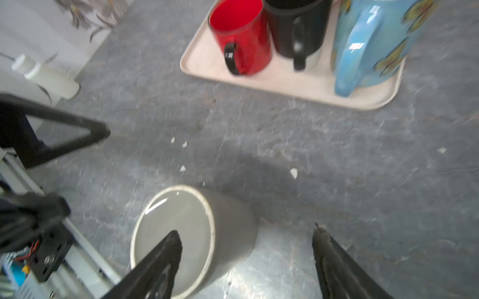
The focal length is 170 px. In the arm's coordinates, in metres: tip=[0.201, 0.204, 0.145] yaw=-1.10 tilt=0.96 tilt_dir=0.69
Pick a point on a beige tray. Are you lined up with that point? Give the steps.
Beige tray: at (310, 85)
Going straight down, the gripper lands at: (277, 235)
Error right in the picture ≈ 0.070 m
Error up in the picture ≈ 0.194 m
Picture right, in the arm's axes = (cos(yaw), sin(yaw)) = (cos(-1.10), sin(-1.10)) = (0.454, -0.891)
Picture up, in the arm's axes = (-sin(yaw), cos(yaw)) = (0.891, 0.454)
Move = error right × picture right + error up × picture up = 0.070 × (0.454, -0.891) + 0.194 × (0.891, 0.454) = (0.205, 0.026) m
Target = tip + move = (0.201, 0.204) + (0.205, 0.026) = (0.406, 0.230) m
Distance to move = √(0.205² + 0.026²) = 0.207 m
Lined up (within 0.02 m)? 0.207 ≥ 0.02, so no
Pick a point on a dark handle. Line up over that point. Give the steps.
Dark handle: at (298, 25)
Going straight down, the gripper lands at: (277, 235)
Error right in the picture ≈ 0.056 m
Error up in the picture ≈ 0.199 m
Picture right, in the arm's axes = (cos(yaw), sin(yaw)) = (cos(-1.10), sin(-1.10)) = (0.454, -0.891)
Picture up, in the arm's axes = (-sin(yaw), cos(yaw)) = (0.891, 0.454)
Move = error right × picture right + error up × picture up = 0.056 × (0.454, -0.891) + 0.199 × (0.891, 0.454) = (0.203, 0.040) m
Target = tip + move = (0.201, 0.204) + (0.203, 0.040) = (0.404, 0.244) m
Distance to move = √(0.203² + 0.040²) = 0.207 m
Lined up before the move (within 0.02 m)? 0.207 ≥ 0.02, so no
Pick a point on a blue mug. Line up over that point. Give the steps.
Blue mug: at (378, 29)
Going straight down, the gripper lands at: (277, 235)
Error right in the picture ≈ 0.124 m
Error up in the picture ≈ 0.164 m
Picture right, in the arm's axes = (cos(yaw), sin(yaw)) = (cos(-1.10), sin(-1.10)) = (0.454, -0.891)
Picture up, in the arm's axes = (-sin(yaw), cos(yaw)) = (0.891, 0.454)
Move = error right × picture right + error up × picture up = 0.124 × (0.454, -0.891) + 0.164 × (0.891, 0.454) = (0.202, -0.036) m
Target = tip + move = (0.201, 0.204) + (0.202, -0.036) = (0.403, 0.168) m
Distance to move = √(0.202² + (-0.036)²) = 0.205 m
Lined up before the move (within 0.02 m)? 0.205 ≥ 0.02, so no
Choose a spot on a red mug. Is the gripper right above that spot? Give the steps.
Red mug: at (237, 20)
Going straight down, the gripper lands at: (277, 235)
Error right in the picture ≈ -0.030 m
Error up in the picture ≈ 0.308 m
Picture right, in the arm's axes = (cos(yaw), sin(yaw)) = (cos(-1.10), sin(-1.10)) = (0.454, -0.891)
Picture up, in the arm's axes = (-sin(yaw), cos(yaw)) = (0.891, 0.454)
Move = error right × picture right + error up × picture up = -0.030 × (0.454, -0.891) + 0.308 × (0.891, 0.454) = (0.261, 0.167) m
Target = tip + move = (0.201, 0.204) + (0.261, 0.167) = (0.462, 0.371) m
Distance to move = √(0.261² + 0.167²) = 0.310 m
Lined up (within 0.02 m)? 0.310 ≥ 0.02, so no
